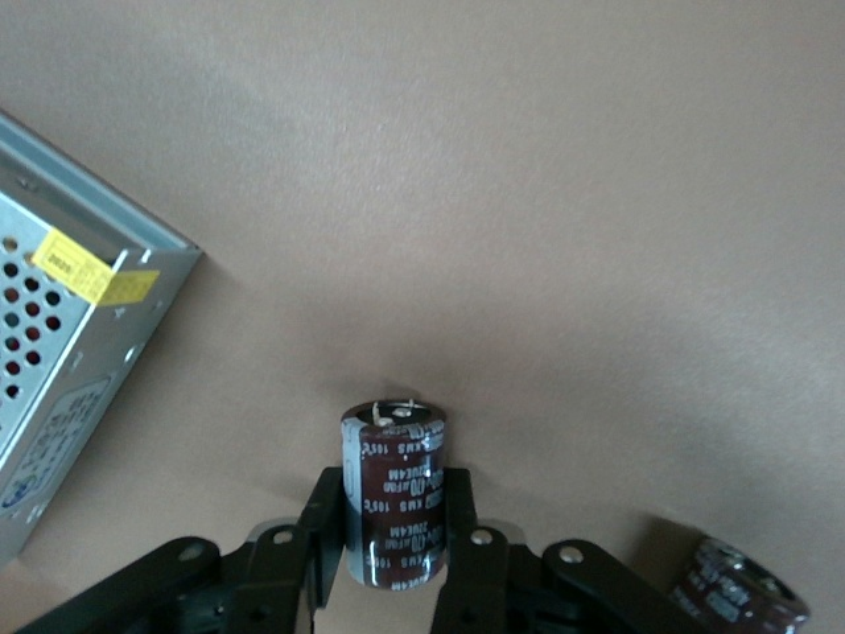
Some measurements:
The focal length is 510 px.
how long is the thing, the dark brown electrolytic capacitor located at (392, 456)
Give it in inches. ~2.0 in
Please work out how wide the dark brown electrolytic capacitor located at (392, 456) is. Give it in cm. ~2.7 cm
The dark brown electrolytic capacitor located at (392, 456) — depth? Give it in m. ~0.133 m
